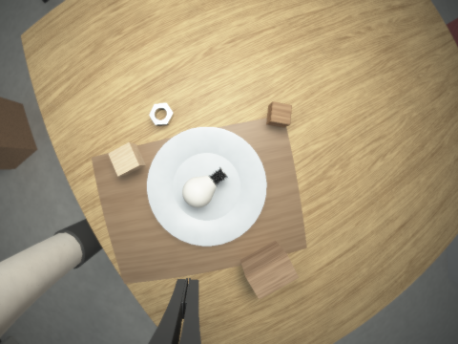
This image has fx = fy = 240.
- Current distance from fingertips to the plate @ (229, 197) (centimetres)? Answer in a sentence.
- The gap is 33.6cm.
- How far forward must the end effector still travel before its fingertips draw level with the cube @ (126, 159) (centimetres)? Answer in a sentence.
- It's 29.4cm.
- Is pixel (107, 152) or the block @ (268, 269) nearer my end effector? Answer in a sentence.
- It's the block @ (268, 269) that's closer.
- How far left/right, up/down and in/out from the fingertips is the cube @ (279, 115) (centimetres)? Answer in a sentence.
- It's 13.4cm to the right, 13.9cm up and 30.5cm forward.
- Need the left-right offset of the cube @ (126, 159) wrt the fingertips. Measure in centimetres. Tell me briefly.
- About 13.5cm to the left, I think.
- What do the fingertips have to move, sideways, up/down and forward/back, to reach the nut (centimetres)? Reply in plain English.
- 8.7cm to the left, 15.1cm up and 33.4cm forward in the gripper frame.
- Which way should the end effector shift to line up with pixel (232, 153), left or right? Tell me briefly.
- Should be right.
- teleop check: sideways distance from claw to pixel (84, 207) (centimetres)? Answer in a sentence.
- It's 25.0cm to the left.
